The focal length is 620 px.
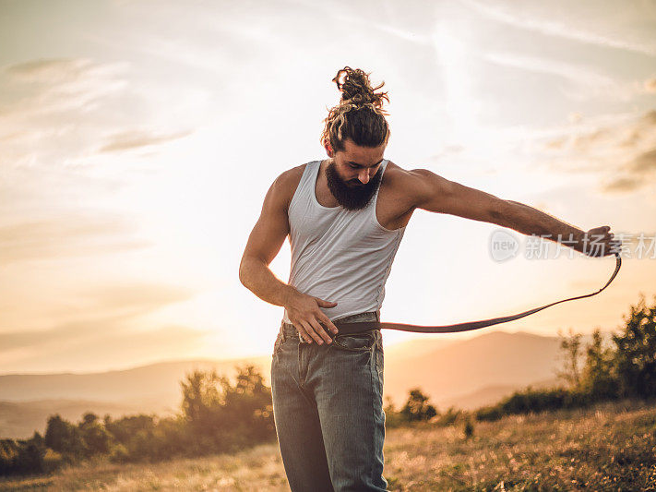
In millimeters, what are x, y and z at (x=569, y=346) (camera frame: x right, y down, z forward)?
(8860, 3684, 22645)

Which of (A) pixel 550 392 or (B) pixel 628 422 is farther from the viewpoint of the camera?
(A) pixel 550 392

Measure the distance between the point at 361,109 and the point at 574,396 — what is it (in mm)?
19963

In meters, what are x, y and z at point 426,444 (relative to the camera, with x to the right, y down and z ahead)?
(2.09, 4.19, 13.05)

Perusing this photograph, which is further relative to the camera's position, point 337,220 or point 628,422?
point 628,422

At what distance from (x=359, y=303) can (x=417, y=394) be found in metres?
20.1

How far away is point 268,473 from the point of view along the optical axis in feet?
41.0

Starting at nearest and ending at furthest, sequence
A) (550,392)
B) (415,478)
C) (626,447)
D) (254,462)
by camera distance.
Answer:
1. (626,447)
2. (415,478)
3. (254,462)
4. (550,392)

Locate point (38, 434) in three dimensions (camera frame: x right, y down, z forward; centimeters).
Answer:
(-971, 631, 2067)

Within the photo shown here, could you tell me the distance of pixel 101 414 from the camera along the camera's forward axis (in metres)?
22.5

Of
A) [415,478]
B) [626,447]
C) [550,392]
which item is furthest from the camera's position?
[550,392]

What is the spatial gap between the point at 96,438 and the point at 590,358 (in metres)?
17.4

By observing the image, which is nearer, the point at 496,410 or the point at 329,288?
the point at 329,288

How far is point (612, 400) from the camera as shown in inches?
745

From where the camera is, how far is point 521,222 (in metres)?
3.16

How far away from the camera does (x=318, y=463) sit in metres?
3.12

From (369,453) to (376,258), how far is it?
934mm

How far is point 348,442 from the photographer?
2.85 meters

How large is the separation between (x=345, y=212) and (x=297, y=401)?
972 mm

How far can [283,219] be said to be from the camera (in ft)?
10.9

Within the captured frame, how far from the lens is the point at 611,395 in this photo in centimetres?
1949

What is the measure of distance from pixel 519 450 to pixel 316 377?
7.04 meters

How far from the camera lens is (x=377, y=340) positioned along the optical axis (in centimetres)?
309
